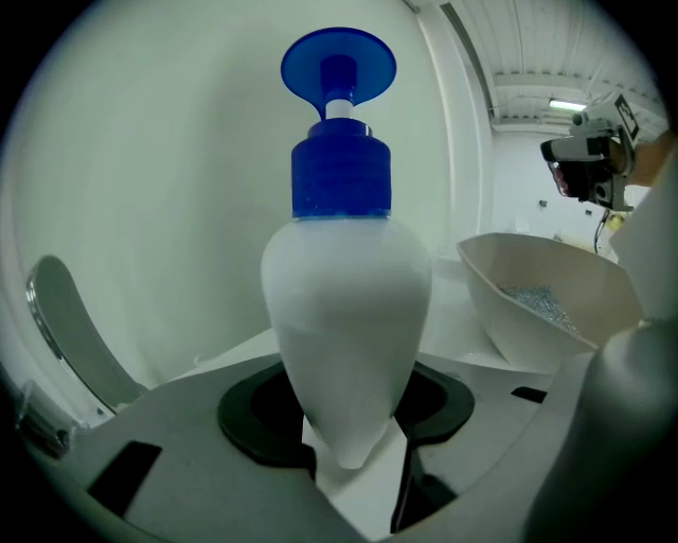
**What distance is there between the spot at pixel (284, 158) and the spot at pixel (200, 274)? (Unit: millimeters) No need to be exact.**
200

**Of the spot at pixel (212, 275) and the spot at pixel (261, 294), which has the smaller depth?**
spot at pixel (212, 275)

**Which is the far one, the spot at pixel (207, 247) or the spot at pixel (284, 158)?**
spot at pixel (284, 158)

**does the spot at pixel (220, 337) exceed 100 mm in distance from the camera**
Yes

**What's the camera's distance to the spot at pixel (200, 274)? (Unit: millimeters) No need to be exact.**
167

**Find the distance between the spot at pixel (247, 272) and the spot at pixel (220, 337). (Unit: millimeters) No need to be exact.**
109

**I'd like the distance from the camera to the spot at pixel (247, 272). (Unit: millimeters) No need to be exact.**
208

